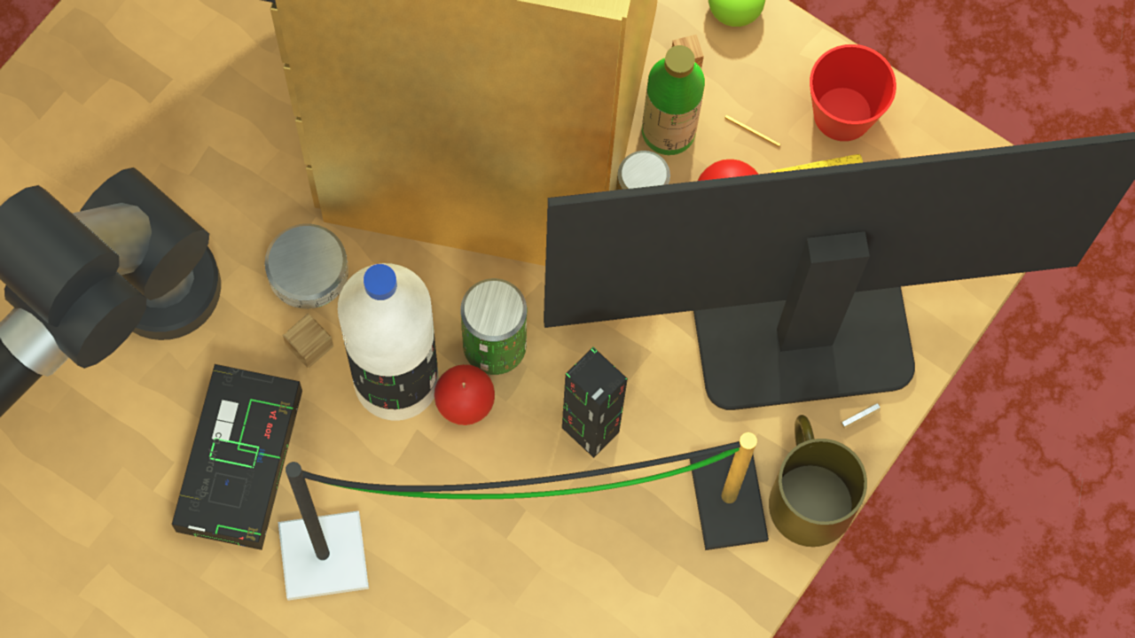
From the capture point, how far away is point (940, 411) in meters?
3.393

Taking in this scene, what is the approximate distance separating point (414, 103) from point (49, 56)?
0.590m

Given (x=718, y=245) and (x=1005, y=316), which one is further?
(x=1005, y=316)

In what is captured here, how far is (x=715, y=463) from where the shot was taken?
239.2 centimetres

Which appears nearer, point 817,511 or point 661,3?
point 817,511

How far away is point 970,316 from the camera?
2464mm

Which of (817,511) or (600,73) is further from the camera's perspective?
(817,511)

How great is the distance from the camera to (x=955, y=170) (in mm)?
2075

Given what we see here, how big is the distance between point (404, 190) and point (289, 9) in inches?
15.02

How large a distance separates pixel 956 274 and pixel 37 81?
39.30 inches

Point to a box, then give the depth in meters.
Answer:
(238, 456), 2.363 meters

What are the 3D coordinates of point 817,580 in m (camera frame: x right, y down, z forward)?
(0.352, 0.369, 3.310)

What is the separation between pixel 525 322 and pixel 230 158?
1.307 ft

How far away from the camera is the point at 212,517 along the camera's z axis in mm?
2343

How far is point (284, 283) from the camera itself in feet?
7.951

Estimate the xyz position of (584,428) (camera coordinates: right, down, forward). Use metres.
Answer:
(0.017, 0.109, 2.340)

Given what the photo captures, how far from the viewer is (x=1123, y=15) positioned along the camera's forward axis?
11.813 ft

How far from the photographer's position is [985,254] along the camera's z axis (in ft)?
7.570
